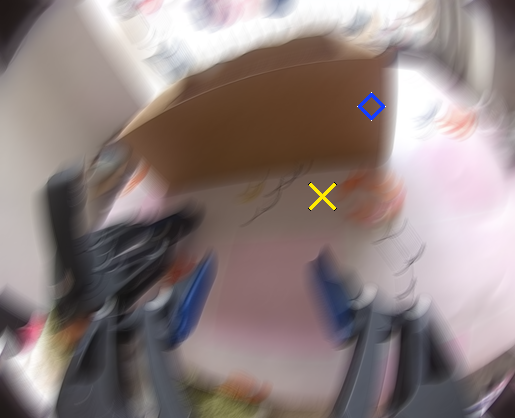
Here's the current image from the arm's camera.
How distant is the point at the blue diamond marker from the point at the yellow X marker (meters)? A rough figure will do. About 0.10 m.
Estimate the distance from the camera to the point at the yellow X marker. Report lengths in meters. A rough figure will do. About 0.19 m.
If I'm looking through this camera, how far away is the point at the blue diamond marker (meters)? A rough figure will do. About 0.13 m.
